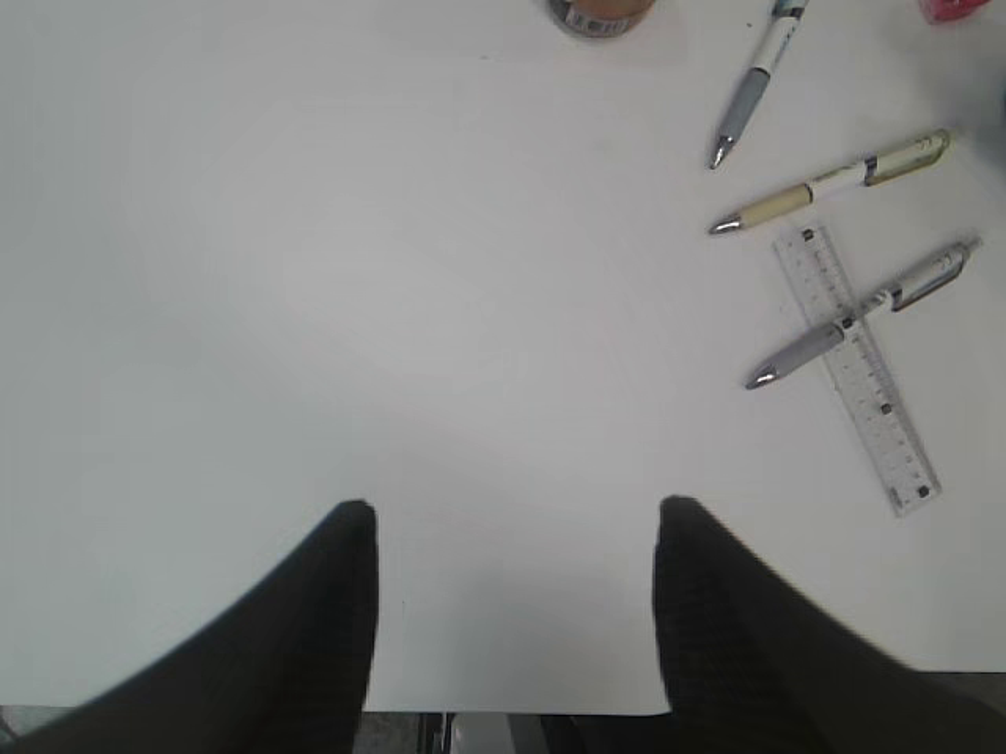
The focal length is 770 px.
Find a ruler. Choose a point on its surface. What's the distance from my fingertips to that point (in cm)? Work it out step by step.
Where the fingertips would meet: pixel (518, 555), depth ≈ 12.0 cm
Ruler: pixel (808, 258), depth ≈ 40.4 cm
Forward = object depth − fingertip depth = 40.4 − 12.0 = 28.4 cm
Right of the fingertips ≈ 15.6 cm
Down from the fingertips ≈ -8.0 cm
Total distance = √(forward² + right² + down²) = √(28.4² + 15.6² + (-8.0)²) = 33.4 cm
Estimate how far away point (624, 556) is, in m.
0.388
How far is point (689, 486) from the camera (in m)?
0.392
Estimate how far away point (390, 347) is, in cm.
38.0
